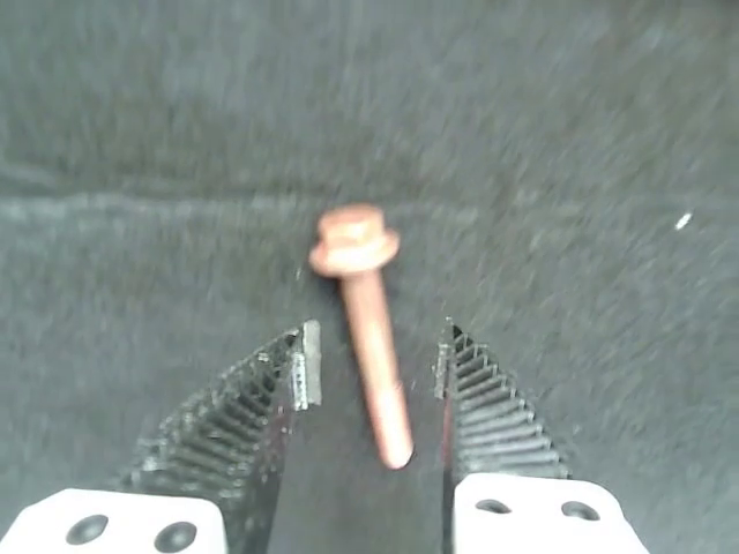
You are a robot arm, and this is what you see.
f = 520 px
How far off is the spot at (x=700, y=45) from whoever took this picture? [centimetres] 12
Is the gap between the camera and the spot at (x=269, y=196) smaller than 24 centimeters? yes
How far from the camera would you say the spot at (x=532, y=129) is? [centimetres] 12
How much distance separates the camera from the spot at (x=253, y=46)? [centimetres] 11
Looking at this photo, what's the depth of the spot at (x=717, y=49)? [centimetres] 12
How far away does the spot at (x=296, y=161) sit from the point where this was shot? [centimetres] 12
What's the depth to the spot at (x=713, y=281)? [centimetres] 14
